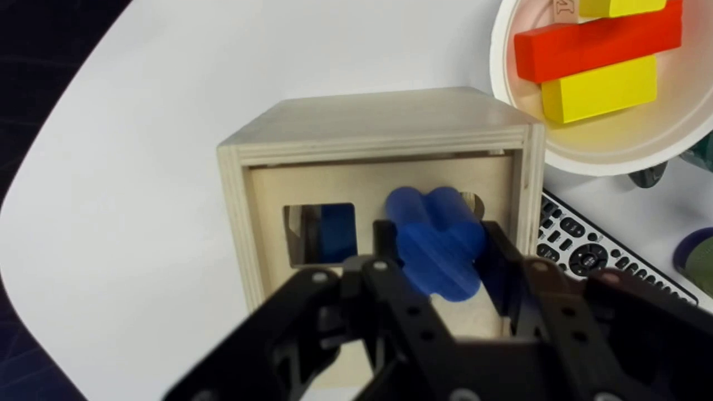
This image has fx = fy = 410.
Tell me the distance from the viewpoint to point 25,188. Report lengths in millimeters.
Roughly 338mm from the viewpoint.

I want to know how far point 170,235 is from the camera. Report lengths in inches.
Approximately 13.8in.

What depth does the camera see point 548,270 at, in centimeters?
Approximately 12.4cm.

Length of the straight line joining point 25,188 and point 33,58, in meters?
~0.909m

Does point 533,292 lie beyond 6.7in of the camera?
No.

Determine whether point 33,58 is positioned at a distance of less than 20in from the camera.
No.

